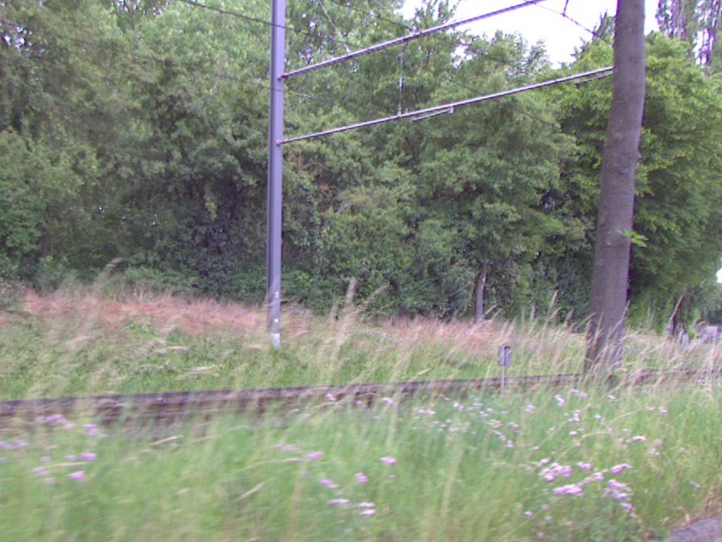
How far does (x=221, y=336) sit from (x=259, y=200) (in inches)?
232

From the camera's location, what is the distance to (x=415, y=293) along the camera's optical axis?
89.7 ft

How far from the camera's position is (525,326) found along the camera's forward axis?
31.4 metres

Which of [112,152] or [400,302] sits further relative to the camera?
[400,302]

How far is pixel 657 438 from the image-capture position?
5077mm

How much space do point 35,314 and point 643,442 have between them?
14299mm

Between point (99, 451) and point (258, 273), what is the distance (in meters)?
14.5

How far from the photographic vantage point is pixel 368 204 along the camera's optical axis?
25907mm

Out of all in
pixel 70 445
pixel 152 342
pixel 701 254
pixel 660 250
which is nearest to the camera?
pixel 70 445

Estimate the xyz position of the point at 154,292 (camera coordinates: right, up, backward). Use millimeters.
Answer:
(-5456, -536, -20750)

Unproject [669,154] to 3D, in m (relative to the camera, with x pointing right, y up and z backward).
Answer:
(12.54, 4.53, -35.76)

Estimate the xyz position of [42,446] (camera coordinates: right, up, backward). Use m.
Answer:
(-3.61, -1.90, -8.62)

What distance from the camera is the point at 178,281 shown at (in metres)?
21.4

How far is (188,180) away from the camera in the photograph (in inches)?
869

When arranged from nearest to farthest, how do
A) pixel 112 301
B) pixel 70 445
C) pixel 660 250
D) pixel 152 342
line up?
pixel 70 445
pixel 152 342
pixel 112 301
pixel 660 250

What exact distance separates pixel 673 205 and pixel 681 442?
34483 millimetres

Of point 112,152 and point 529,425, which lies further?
point 112,152

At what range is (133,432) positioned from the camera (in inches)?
417

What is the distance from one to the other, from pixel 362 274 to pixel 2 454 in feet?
59.0

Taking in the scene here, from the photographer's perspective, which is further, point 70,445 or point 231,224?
point 231,224

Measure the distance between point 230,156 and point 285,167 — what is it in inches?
92.4

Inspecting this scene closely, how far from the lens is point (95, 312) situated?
17.7 metres

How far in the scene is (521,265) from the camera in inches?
1272
